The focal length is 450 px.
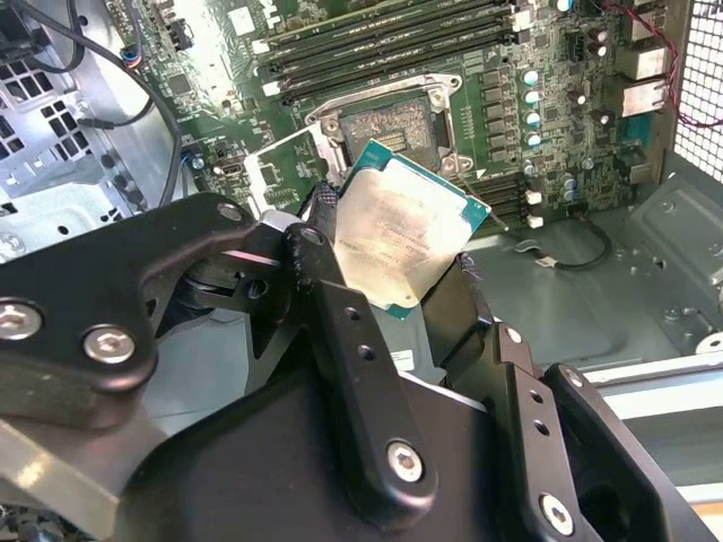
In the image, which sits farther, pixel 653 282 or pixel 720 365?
pixel 653 282

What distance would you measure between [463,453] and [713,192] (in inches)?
9.53

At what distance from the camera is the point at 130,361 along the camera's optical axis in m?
0.060

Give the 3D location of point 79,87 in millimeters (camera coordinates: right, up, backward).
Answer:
(-189, 122, -299)

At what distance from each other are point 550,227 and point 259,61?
234 millimetres

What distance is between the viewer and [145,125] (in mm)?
313

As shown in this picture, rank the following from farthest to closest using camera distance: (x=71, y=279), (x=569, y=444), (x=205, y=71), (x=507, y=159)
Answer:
(x=507, y=159) → (x=205, y=71) → (x=569, y=444) → (x=71, y=279)

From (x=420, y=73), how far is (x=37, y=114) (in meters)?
0.238

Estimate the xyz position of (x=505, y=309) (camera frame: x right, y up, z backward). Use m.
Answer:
(0.092, -0.026, -0.283)

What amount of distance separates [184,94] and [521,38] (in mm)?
207

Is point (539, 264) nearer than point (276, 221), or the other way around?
point (276, 221)

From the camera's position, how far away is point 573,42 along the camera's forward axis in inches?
10.24

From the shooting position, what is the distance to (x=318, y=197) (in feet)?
0.457

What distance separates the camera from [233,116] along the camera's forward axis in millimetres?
295

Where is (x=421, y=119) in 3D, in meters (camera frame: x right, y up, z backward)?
(0.041, 0.097, -0.290)

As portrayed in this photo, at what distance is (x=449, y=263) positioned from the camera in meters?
0.147

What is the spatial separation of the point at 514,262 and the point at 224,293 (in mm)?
259

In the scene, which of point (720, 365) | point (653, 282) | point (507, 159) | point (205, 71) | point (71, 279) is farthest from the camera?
point (507, 159)

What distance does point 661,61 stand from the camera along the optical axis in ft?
0.800

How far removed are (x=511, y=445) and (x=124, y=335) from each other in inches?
2.57

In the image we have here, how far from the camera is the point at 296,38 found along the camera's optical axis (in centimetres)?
26.3

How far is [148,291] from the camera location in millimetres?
77
